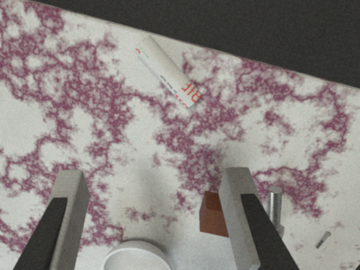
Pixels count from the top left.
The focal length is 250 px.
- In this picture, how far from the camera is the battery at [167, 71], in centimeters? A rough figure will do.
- I'd estimate 20 cm.
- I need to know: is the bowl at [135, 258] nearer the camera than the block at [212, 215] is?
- No
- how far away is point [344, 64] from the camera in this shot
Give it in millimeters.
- It's 1035 mm away.
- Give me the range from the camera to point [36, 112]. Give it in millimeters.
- I'd estimate 237 mm.
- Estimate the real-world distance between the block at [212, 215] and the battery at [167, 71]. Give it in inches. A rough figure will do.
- 5 in or so.
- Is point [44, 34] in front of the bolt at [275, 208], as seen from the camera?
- Yes
